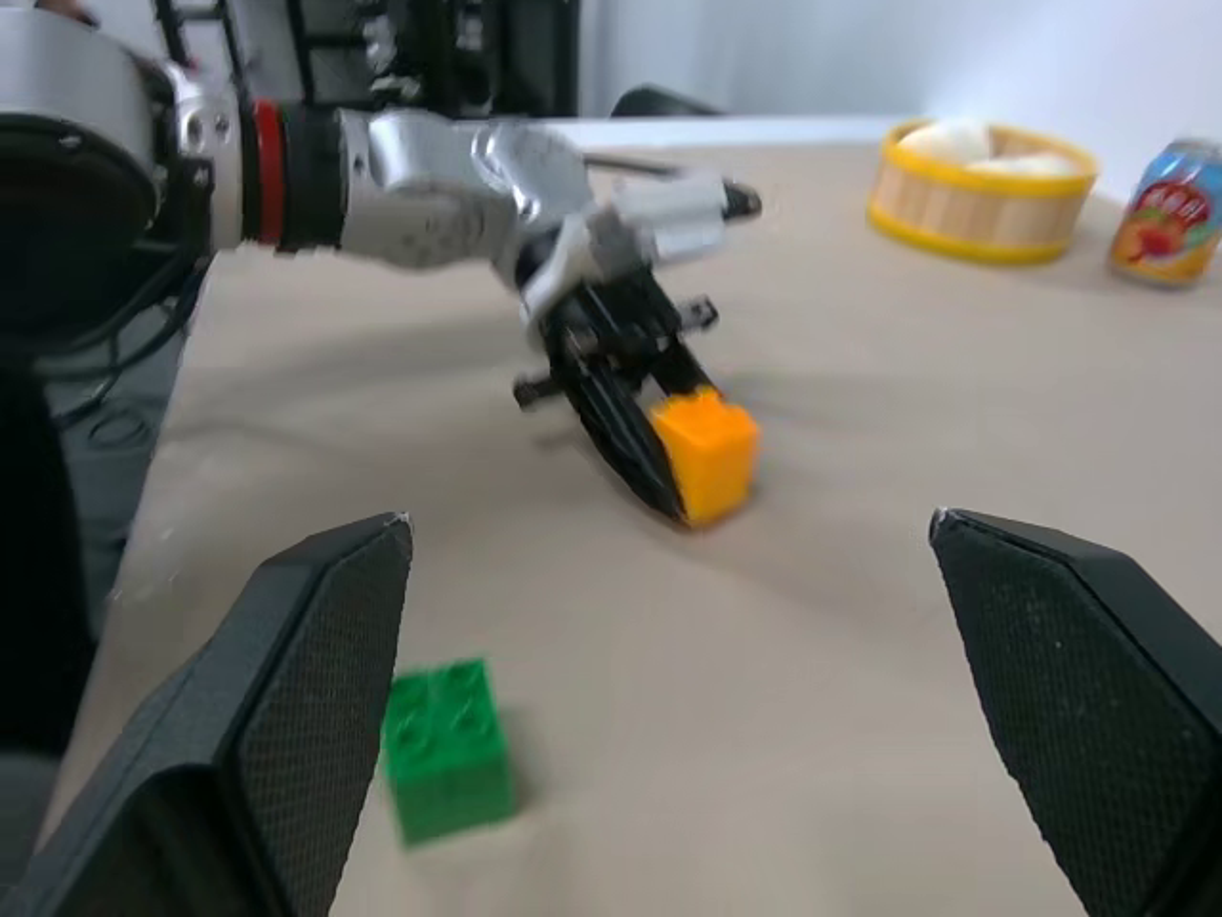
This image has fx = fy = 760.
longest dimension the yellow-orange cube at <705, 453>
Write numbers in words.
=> Five centimetres.
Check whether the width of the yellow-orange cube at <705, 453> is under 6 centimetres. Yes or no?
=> Yes.
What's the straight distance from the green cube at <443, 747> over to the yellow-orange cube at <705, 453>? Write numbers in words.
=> Fourteen centimetres.
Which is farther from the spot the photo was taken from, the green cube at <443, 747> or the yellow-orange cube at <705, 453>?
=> The yellow-orange cube.
